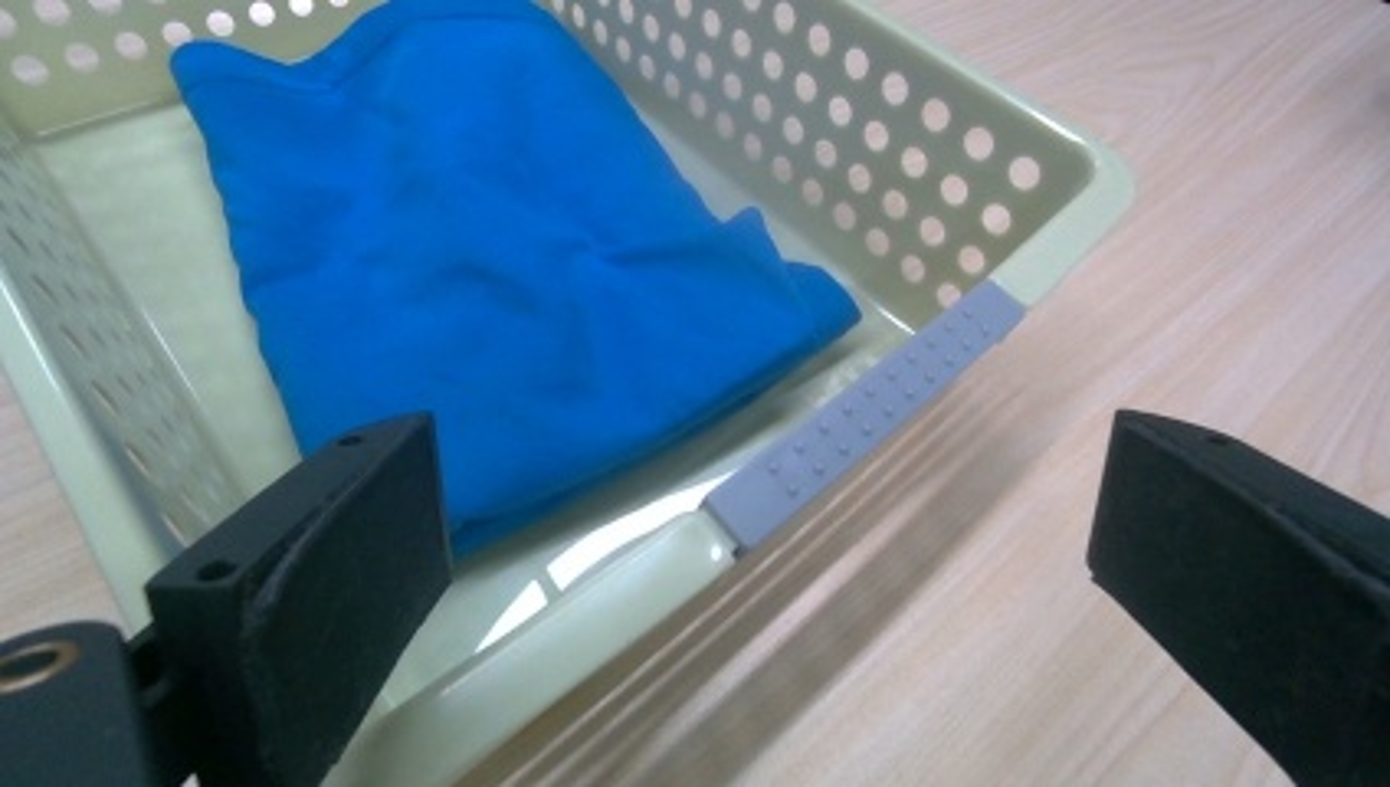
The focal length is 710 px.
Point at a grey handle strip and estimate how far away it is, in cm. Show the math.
Pixel: (788, 473)
Edge pixels: (847, 388), (887, 436)
Size in pixels = √((887 - 847)² + (436 - 388)²) = 62 px
Physical size ≈ 1.0 cm
Distance from the camera = focal length · physical size / size in pixels = 710 · 1.0 / 62 = 11.5 cm
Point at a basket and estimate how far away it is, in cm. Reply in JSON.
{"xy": [922, 188], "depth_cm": 21.3}
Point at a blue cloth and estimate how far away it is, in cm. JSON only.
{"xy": [499, 280], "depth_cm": 20.1}
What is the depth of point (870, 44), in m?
0.203
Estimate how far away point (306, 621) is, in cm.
6.4
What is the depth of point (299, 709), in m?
0.063
